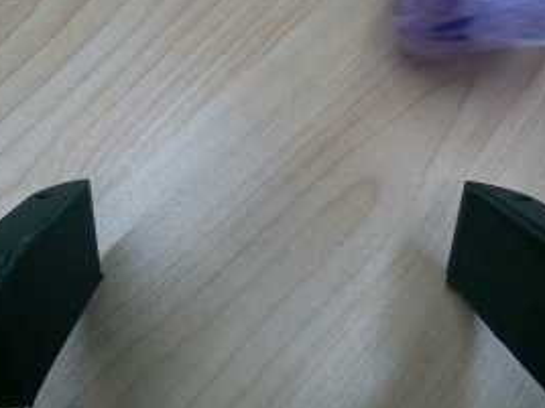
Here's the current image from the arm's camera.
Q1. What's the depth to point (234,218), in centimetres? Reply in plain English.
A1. Judging by eye, point (234,218) is 11.0 cm from the camera.

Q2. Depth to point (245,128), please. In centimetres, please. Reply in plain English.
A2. Point (245,128) has a depth from the camera of 12.2 cm.

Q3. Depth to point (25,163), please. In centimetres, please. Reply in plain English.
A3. From where the picture was taken, point (25,163) is about 11.2 cm away.

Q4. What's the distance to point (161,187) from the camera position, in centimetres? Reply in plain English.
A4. Point (161,187) lies at roughly 11.2 cm from the camera.

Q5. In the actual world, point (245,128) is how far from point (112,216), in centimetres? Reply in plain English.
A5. Point (245,128) and point (112,216) sit about 4.3 cm from each other.

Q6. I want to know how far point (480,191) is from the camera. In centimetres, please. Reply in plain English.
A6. Point (480,191) sits 8.8 cm from the camera.

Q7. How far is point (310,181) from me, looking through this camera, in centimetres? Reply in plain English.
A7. The distance between the lens and point (310,181) is 11.6 cm.

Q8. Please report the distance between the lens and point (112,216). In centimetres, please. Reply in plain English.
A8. The z-distance from the camera to point (112,216) is 10.8 cm.

